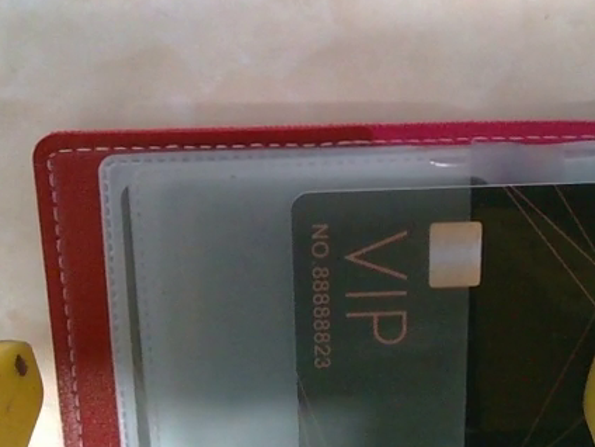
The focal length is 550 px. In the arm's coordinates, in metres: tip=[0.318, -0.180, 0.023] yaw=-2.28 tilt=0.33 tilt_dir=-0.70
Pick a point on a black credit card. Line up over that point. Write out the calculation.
Black credit card: pixel (430, 335)
Where the gripper would land: (312, 364)
Offset right in the picture ≈ 0.020 m
Offset up in the picture ≈ 0.006 m
Picture right, in the arm's axes = (cos(yaw), sin(yaw)) = (cos(-2.28), sin(-2.28)) = (-0.651, -0.759)
Picture up, in the arm's axes = (-sin(yaw), cos(yaw)) = (0.759, -0.651)
Move = offset right × picture right + offset up × picture up = 0.020 × (-0.651, -0.759) + 0.006 × (0.759, -0.651) = (-0.008, -0.019) m
Goal = tip + move = (0.318, -0.180) + (-0.008, -0.019) = (0.310, -0.199) m
Length of the move = √((-0.008)² + (-0.019)²) = 0.021 m
Lined up already (within 0.02 m)? 0.021 ≥ 0.02, so no
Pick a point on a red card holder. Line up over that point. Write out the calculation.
Red card holder: pixel (75, 293)
Where the gripper would land: (312, 364)
Offset right in the picture ≈ -0.043 m
Offset up in the picture ≈ 0.012 m
Picture right, in the arm's axes = (cos(yaw), sin(yaw)) = (cos(-2.28), sin(-2.28)) = (-0.651, -0.759)
Picture up, in the arm's axes = (-sin(yaw), cos(yaw)) = (0.759, -0.651)
Move = offset right × picture right + offset up × picture up = -0.043 × (-0.651, -0.759) + 0.012 × (0.759, -0.651) = (0.037, 0.025) m
Goal = tip + move = (0.318, -0.180) + (0.037, 0.025) = (0.355, -0.155) m
Length of the move = √(0.037² + 0.025²) = 0.045 m
Lined up already (within 0.02 m)? 0.045 ≥ 0.02, so no
